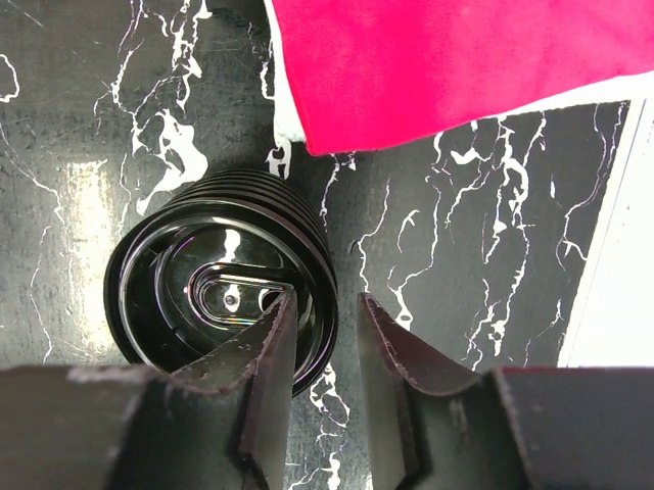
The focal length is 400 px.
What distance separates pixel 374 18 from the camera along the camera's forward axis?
0.506 ft

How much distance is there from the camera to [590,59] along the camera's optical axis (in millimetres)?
181

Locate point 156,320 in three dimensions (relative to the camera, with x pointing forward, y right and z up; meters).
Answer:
(0.167, -0.073, -0.030)

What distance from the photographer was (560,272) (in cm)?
26.4

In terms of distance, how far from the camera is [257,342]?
0.313 ft

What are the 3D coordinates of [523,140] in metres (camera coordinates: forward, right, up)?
(0.237, 0.115, 0.065)

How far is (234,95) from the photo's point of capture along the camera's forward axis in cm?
21.3

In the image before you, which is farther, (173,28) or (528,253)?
(528,253)

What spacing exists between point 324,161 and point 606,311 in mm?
223

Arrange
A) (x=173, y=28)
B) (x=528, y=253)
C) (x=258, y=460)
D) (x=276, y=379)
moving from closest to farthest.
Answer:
(x=258, y=460), (x=276, y=379), (x=173, y=28), (x=528, y=253)

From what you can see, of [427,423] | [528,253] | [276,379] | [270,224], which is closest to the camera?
[427,423]

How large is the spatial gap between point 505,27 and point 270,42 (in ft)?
0.374

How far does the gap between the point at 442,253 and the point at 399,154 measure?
0.225ft

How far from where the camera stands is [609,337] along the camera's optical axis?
0.283m

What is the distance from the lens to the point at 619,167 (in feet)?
0.815

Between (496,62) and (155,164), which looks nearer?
(496,62)

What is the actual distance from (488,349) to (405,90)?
191 mm

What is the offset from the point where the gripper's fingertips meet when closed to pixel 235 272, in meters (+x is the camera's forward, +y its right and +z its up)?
(0.007, -0.035, 0.011)

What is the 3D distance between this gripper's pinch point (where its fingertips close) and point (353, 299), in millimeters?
106

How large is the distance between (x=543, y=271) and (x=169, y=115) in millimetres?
248

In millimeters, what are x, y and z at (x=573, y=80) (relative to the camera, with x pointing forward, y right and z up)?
(184, 113, 79)

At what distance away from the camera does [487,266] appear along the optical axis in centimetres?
25.8

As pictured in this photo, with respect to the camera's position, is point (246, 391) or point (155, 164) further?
point (155, 164)

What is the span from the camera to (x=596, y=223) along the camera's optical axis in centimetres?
25.7

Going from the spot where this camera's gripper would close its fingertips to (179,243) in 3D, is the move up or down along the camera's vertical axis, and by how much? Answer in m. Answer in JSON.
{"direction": "up", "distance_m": 0.022}

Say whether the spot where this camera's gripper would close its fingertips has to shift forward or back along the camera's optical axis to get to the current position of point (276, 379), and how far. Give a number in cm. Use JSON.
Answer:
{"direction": "back", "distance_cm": 5.7}

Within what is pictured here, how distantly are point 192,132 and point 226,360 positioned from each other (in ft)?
0.547
